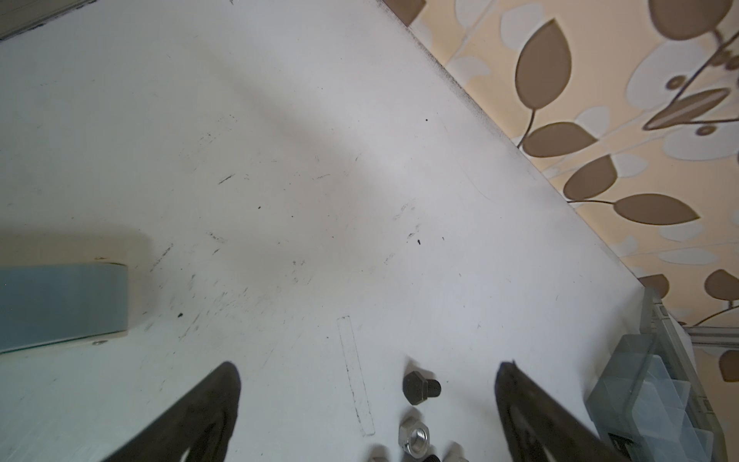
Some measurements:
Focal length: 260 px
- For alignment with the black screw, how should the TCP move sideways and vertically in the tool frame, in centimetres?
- Needs 4.5 centimeters right and 12.3 centimeters down to point at the black screw.
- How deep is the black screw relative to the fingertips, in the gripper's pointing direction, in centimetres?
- That'd be 7.9 centimeters.
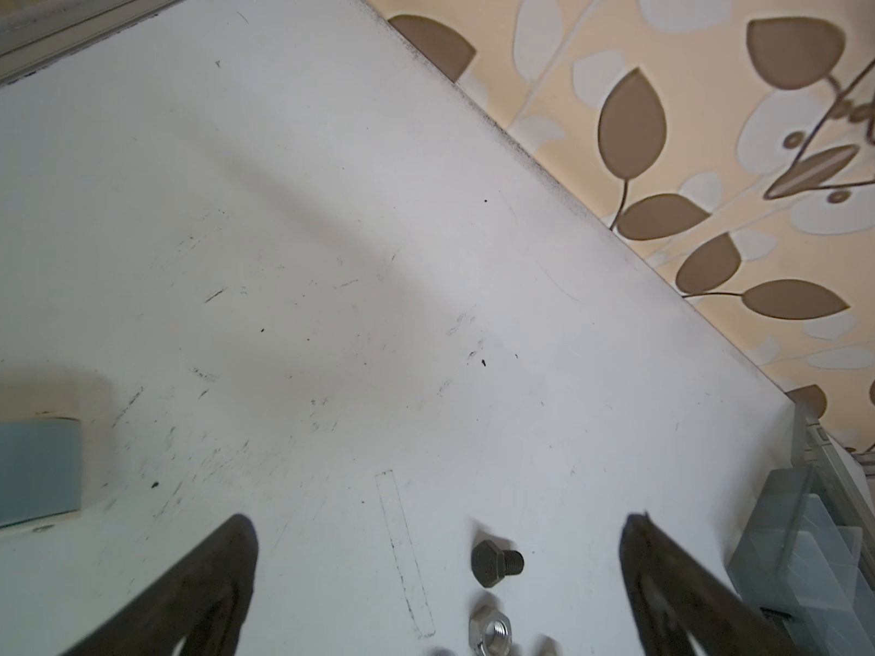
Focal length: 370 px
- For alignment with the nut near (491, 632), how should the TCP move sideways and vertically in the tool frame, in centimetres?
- Needs 3.2 centimeters right and 16.6 centimeters down to point at the nut near (491, 632).
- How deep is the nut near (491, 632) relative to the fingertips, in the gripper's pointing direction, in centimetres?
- That'd be 5.8 centimeters.
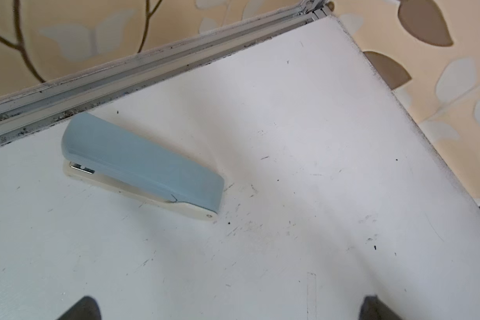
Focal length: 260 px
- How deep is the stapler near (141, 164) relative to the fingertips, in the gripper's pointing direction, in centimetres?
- That'd be 13.8 centimeters.
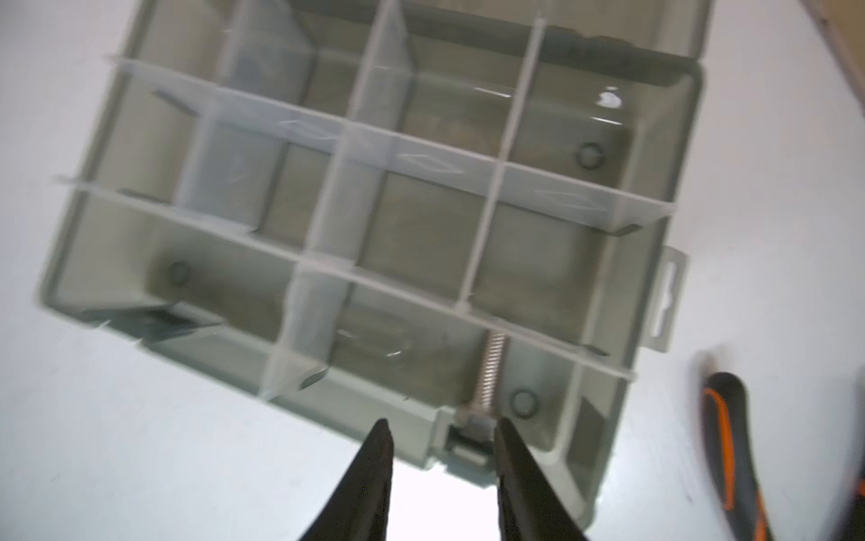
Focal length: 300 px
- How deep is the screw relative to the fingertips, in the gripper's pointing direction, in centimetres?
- That'd be 5.8 centimeters.
